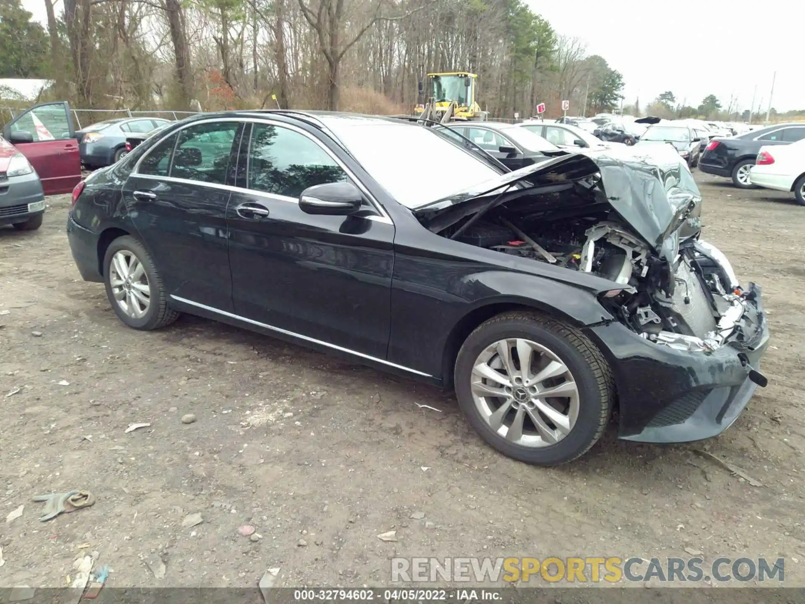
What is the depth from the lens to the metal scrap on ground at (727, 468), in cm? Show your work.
Edge pixels: (696, 448), (762, 486)
Physical span across the line of sight ≈ 39.6 cm
Apparent span = √((762 - 696)² + (486 - 448)²) = 76 px
Focal length ≈ 580 px
Distance from the camera = focal length × physical span / apparent span = 580 × 39.6 / 76 = 302.2 cm
